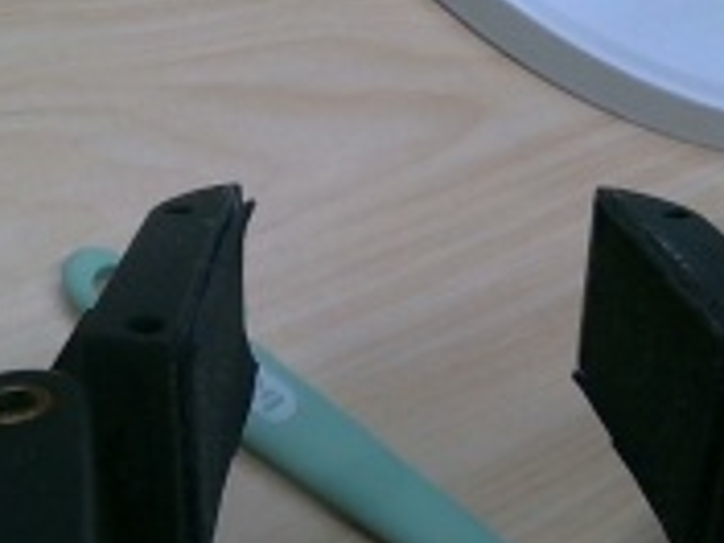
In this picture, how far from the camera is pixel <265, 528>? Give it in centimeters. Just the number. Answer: 14
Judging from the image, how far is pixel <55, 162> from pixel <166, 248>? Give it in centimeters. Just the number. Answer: 9
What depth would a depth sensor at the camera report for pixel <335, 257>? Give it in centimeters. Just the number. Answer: 17
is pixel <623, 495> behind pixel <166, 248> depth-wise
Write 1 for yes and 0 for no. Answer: 1
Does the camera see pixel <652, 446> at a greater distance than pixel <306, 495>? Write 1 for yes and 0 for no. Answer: 0
